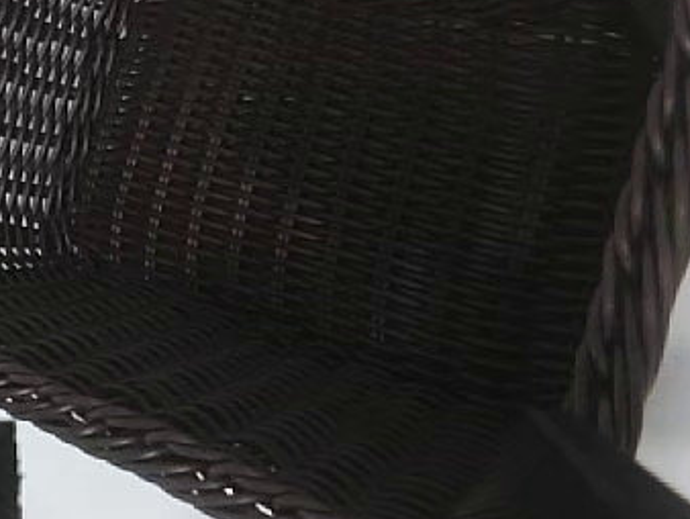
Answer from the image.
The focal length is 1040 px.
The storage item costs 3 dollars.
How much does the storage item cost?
It costs 3 dollars.

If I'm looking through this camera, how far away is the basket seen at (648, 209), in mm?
217mm.

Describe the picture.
A close-up view of the dark brown woven interior of an empty-looking wicker object with a braided rim, against a pale background.

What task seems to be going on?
Possibly reaching into a woven container

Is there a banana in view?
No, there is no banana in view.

